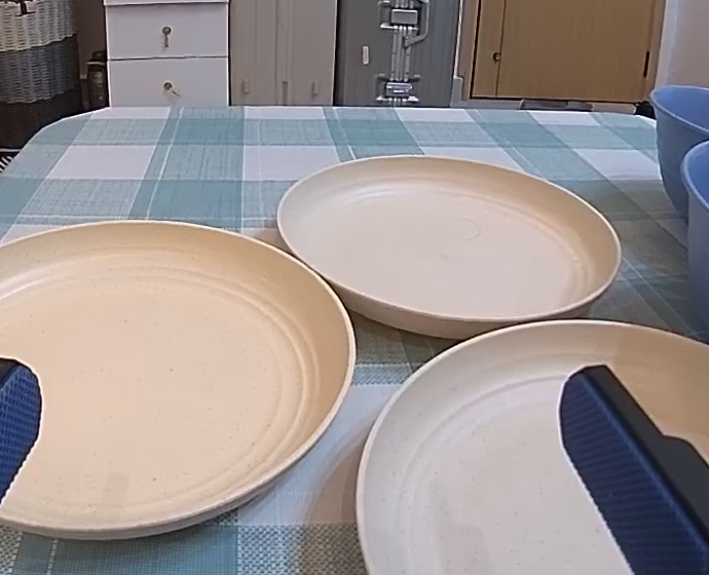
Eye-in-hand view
Operator: Range to the spot at pixel (x=20, y=30), in feet?
Robot: Roughly 5.9 ft.
Operator: Range to the spot at pixel (x=213, y=2), in feet?
Robot: Roughly 6.2 ft.
Operator: Range to the spot at pixel (x=158, y=179), in feet?
Robot: Roughly 1.7 ft.
